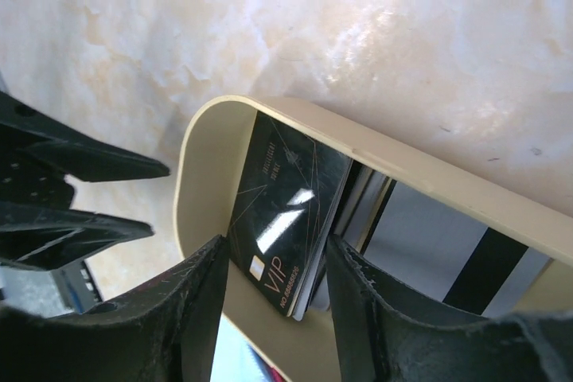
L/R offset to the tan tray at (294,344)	Right by 0.7 cm.
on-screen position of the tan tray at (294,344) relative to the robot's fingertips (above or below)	Below.
